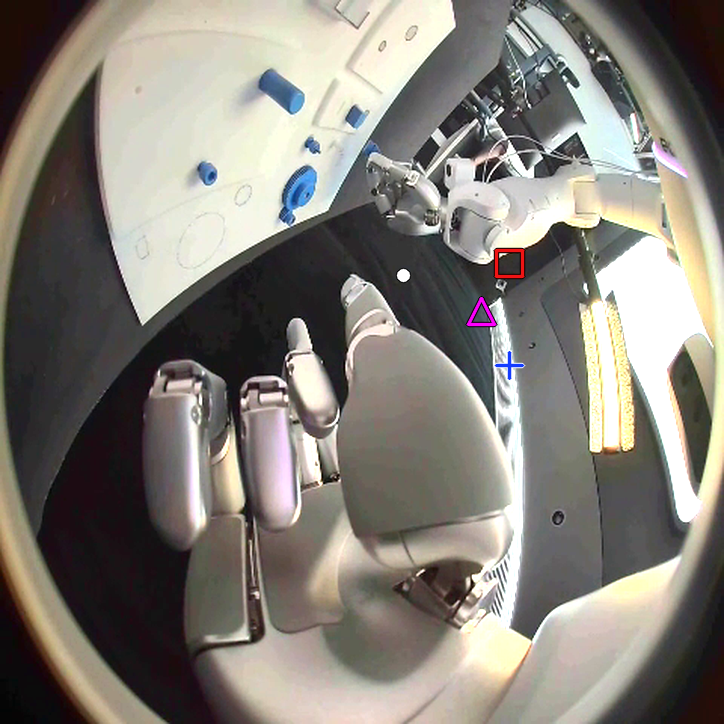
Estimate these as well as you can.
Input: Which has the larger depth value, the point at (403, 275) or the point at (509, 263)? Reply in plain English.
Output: Comparing the point at (403, 275) with the point at (509, 263), the object at greater depth is the point at (509, 263).
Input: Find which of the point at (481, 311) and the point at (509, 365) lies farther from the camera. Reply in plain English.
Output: Of the point at (481, 311) and the point at (509, 365), the one with the larger depth is the point at (481, 311).
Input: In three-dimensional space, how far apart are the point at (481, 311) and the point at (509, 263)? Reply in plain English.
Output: The straight-line distance between the point at (481, 311) and the point at (509, 263) is 77cm.
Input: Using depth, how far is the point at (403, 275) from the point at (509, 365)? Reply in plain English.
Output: The real-world distance between the point at (403, 275) and the point at (509, 365) is approximately 139cm.
